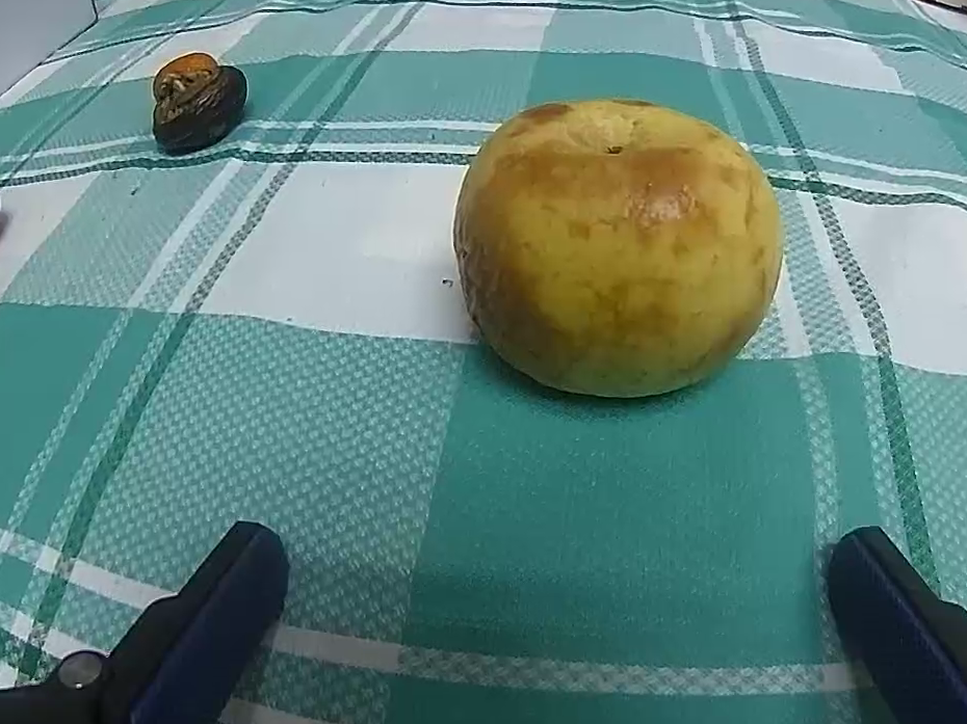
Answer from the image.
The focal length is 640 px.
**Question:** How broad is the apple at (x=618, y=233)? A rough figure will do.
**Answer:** I'd say 60mm.

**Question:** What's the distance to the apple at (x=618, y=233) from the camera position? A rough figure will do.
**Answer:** 100mm.

